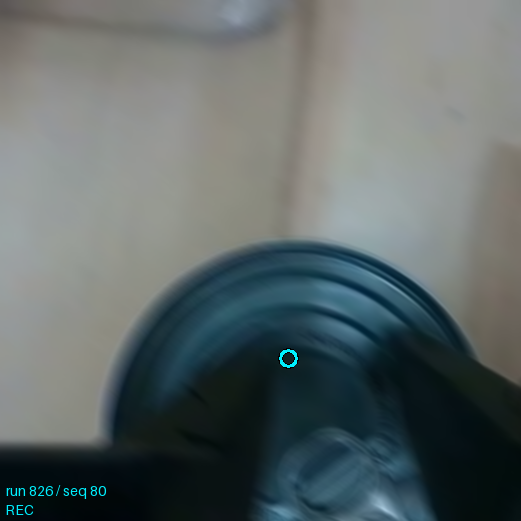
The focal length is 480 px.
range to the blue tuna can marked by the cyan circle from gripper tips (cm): 1.2
